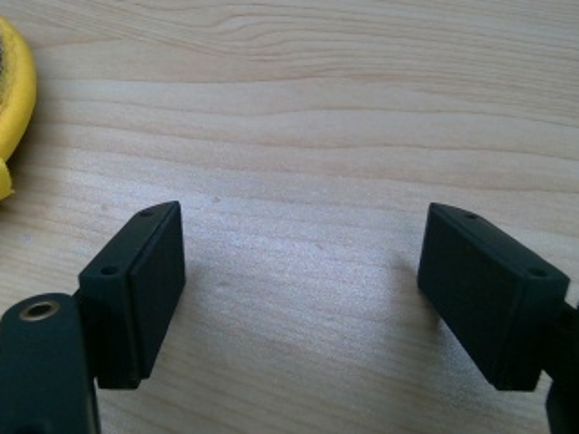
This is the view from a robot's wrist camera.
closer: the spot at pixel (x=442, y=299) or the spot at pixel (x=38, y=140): spot at pixel (x=442, y=299)
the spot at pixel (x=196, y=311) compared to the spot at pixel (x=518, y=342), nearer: spot at pixel (x=518, y=342)
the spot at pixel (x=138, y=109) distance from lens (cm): 14
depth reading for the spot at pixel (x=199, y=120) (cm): 13
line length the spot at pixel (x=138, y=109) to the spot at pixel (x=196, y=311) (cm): 8
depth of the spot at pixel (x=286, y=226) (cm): 12
